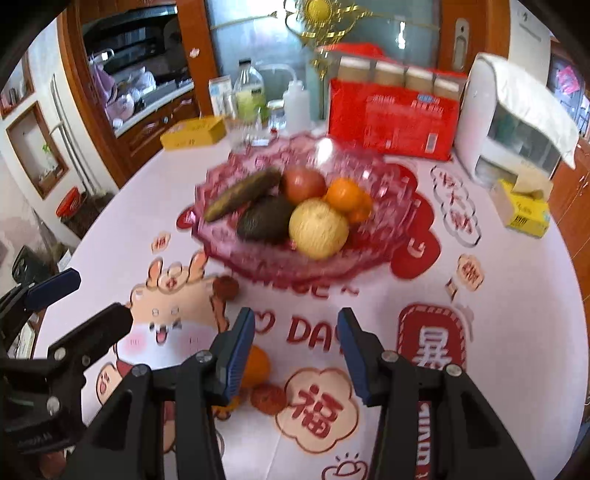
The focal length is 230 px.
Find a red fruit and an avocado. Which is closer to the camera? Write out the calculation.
Red fruit: at (304, 185), depth ≈ 28.5 cm
Avocado: at (264, 222), depth ≈ 25.2 cm
Compare the depths: 25.2 < 28.5
Answer: avocado
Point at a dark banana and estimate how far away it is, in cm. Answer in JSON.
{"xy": [240, 194], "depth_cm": 23.0}
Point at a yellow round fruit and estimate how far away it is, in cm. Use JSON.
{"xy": [319, 229], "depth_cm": 22.5}
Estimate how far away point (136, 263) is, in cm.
29.7
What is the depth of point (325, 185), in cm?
29.8
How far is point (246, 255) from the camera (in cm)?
23.7
